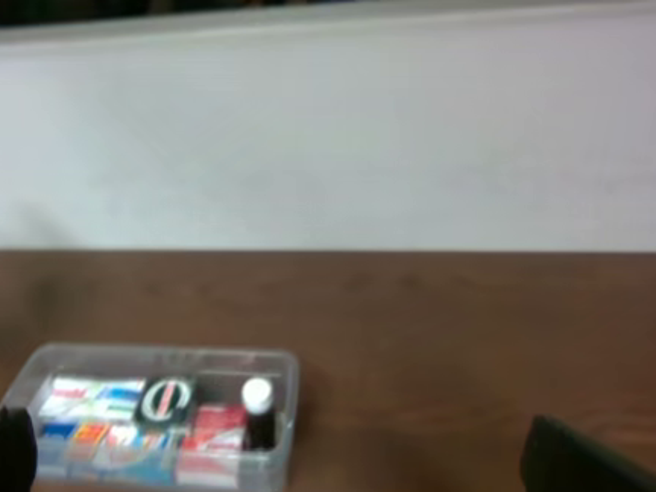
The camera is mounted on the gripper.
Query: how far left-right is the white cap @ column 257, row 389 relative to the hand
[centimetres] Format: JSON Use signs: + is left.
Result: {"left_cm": 2.3}
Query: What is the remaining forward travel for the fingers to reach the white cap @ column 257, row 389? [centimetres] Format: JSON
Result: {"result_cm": 32.8}
